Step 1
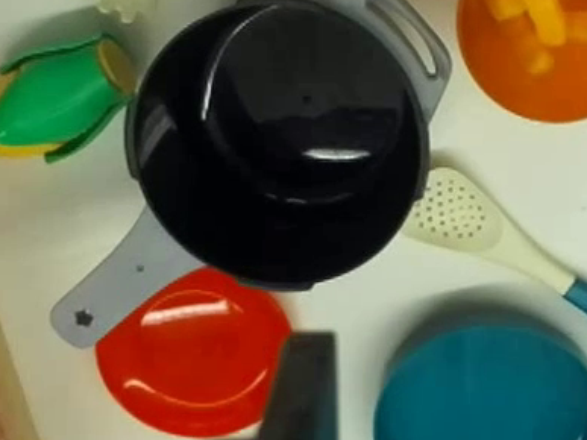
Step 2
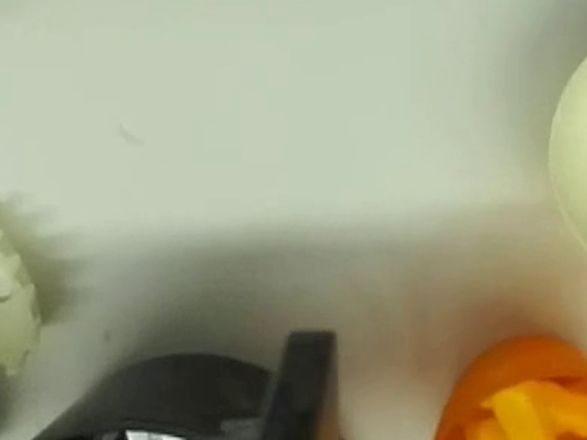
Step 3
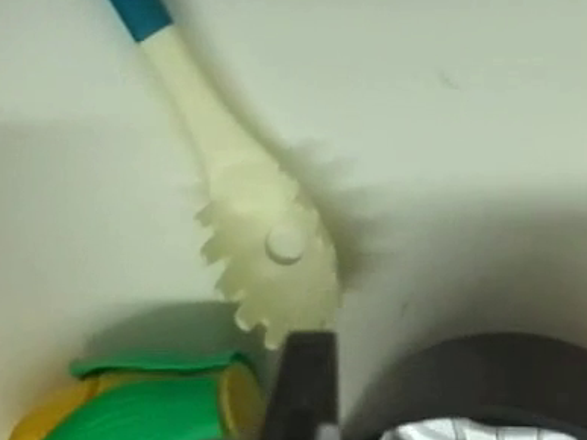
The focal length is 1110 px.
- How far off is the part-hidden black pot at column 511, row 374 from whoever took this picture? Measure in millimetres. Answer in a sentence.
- Seen from the camera, the part-hidden black pot at column 511, row 374 lies at a depth of 268 millimeters.
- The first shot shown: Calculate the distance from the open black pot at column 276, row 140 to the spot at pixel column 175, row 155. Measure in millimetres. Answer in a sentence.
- Between the open black pot at column 276, row 140 and the spot at pixel column 175, row 155, the distance is 63 millimeters.
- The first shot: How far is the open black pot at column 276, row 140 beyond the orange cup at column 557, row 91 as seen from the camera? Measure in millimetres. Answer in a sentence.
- Relative to the camera, the open black pot at column 276, row 140 is deeper than the orange cup at column 557, row 91 by 95 millimeters.
